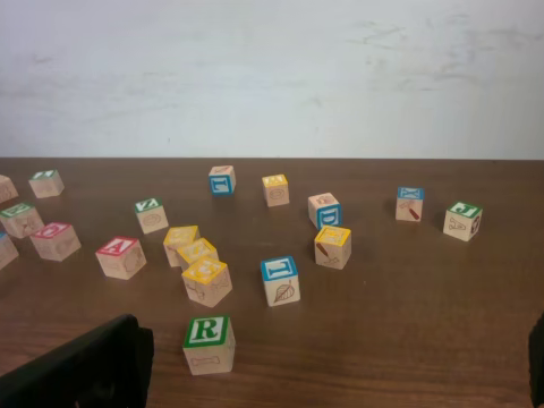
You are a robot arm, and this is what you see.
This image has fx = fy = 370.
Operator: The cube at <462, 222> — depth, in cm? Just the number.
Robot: 41.4
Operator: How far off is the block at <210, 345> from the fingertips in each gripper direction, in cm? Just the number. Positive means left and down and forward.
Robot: (+8.2, +13.4, +12.7)
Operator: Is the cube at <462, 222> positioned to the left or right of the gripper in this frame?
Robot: right
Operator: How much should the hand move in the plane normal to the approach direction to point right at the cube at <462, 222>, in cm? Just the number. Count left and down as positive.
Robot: (-15.7, +12.1)
